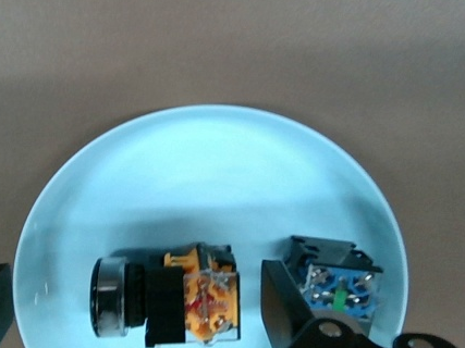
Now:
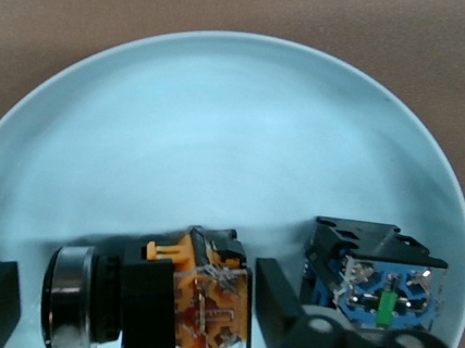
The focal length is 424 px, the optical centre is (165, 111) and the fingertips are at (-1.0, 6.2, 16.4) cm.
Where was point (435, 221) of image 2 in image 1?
[377, 238]
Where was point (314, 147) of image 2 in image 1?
[287, 183]
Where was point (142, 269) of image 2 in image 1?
[161, 273]
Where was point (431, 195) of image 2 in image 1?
[375, 220]
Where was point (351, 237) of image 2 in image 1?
[314, 250]
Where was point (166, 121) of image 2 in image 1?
[179, 164]
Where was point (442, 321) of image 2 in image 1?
[387, 313]
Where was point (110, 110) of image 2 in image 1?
[138, 156]
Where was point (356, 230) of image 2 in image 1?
[320, 245]
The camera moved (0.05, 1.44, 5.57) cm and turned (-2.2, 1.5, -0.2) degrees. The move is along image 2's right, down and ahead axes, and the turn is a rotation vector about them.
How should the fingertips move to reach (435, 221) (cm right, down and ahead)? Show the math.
In image 1: (377, 238)
Lens distortion: small
With the camera's turn undone = (377, 238) rotated by (2.2, -1.5, 0.2) degrees = (361, 220)
Shift in x = 361 - 435 = -74 px
Pixels from centre = 361 - 165 = 196 px
Depth = (focal length * move right - pixels from centre * move ahead) / shift = (424 * 0.05 - 196 * 5.57) / (-74) = (21.2 - 1091.72) / (-74) = -1070.52 / (-74) = 14.5 cm
Right of the camera = (x - centre x) * depth / focal length = (435 - 165) * 14.5 / 424 = 9.2 cm
Down from the camera = (y - centre y) * depth / focal length = (221 - 111) * 14.5 / 424 = 3.8 cm
Offset = (right, down, depth) - fingertips = (9.2, 3.8, 14.5) - (-1.0, 6.2, 16.4) = (10.2, -2.4, -1.9) cm
Between the fingers? no
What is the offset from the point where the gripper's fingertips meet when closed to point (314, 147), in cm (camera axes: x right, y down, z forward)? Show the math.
In image 1: (287, 183)
Lens distortion: small
With the camera's turn undone = (287, 183) rotated by (2.2, -1.5, 0.2) degrees = (274, 166)
Shift in x = 274 - 314 = -40 px
Pixels from centre = 274 - 165 = 109 px
Depth = (focal length * move right - pixels from centre * move ahead) / shift = (424 * 0.05 - 109 * 5.57) / (-40) = (21.2 - 607.13) / (-40) = -585.93 / (-40) = 14.6 cm
Right of the camera = (x - centre x) * depth / focal length = (314 - 165) * 14.6 / 424 = 5.1 cm
Down from the camera = (y - centre y) * depth / focal length = (147 - 111) * 14.6 / 424 = 1.2 cm
Offset = (right, down, depth) - fingertips = (5.1, 1.2, 14.6) - (-1.0, 6.2, 16.4) = (6.1, -5.0, -1.8) cm
Between the fingers? no
